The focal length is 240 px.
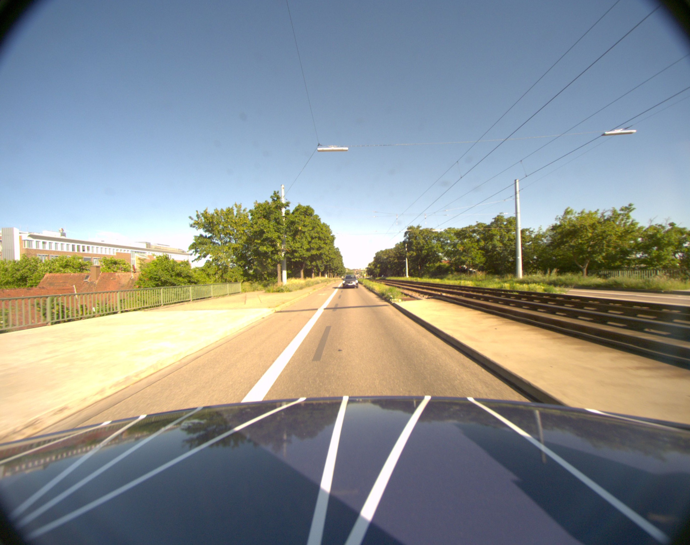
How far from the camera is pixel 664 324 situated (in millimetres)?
5728

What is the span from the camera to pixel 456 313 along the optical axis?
341 inches

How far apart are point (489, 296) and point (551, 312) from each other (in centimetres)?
588

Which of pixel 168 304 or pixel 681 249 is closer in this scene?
pixel 168 304

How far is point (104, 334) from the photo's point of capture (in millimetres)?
6997

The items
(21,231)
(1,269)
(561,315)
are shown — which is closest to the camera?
(561,315)

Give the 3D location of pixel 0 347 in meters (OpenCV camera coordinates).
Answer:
(-8.35, 1.75, 5.84)

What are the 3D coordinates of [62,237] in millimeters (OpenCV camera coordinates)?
(-87082, -11537, 74476)

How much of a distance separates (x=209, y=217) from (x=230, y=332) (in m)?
22.4

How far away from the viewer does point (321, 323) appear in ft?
27.5

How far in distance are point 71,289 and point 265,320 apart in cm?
3238

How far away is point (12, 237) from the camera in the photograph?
66709mm

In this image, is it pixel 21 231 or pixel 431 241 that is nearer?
pixel 431 241

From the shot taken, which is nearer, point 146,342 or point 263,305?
point 146,342

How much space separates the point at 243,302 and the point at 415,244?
50.0 m

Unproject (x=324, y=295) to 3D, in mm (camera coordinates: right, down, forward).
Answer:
(-1847, 1717, 20804)

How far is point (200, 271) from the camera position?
711 inches

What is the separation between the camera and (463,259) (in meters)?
35.3

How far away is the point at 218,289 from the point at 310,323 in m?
12.3

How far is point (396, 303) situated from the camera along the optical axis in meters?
12.3

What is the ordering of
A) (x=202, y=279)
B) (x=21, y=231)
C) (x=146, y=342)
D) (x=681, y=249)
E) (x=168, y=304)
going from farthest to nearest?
(x=21, y=231)
(x=681, y=249)
(x=202, y=279)
(x=168, y=304)
(x=146, y=342)

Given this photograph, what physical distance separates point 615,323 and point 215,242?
30804 mm

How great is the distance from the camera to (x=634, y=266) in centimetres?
2110
